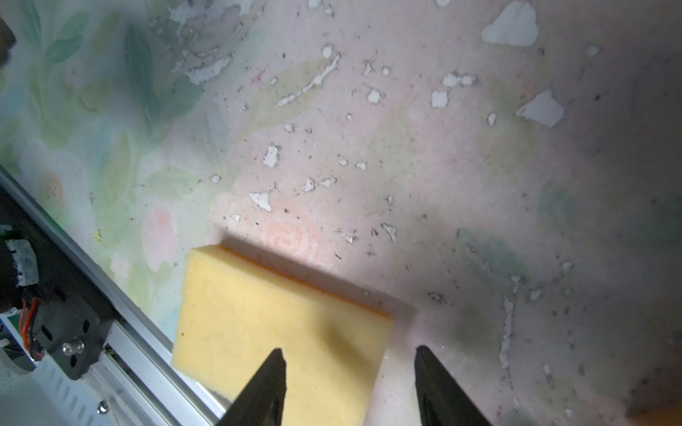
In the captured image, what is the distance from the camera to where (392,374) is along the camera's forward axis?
0.420 feet

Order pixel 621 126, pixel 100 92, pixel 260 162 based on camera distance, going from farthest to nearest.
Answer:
pixel 100 92
pixel 260 162
pixel 621 126

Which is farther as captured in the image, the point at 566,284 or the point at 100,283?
the point at 100,283

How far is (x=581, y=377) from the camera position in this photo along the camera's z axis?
10.5 centimetres

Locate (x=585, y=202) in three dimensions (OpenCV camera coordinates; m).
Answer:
(0.100, -0.008, 0.100)

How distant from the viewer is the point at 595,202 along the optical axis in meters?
0.10

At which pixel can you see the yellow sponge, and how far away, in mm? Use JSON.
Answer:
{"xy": [258, 325], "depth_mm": 126}

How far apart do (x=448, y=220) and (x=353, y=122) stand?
6.7 cm

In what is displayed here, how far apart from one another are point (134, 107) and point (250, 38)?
98 millimetres

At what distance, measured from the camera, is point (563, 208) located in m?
0.10

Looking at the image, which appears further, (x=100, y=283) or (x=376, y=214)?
(x=100, y=283)

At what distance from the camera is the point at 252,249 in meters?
0.15

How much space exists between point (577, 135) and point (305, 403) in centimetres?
16.9

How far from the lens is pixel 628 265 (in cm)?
9.8

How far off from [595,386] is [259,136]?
7.85 inches

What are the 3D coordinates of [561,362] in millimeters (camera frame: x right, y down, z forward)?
(96, 58, 107)

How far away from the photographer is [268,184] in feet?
0.46

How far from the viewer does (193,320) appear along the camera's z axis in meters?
0.14
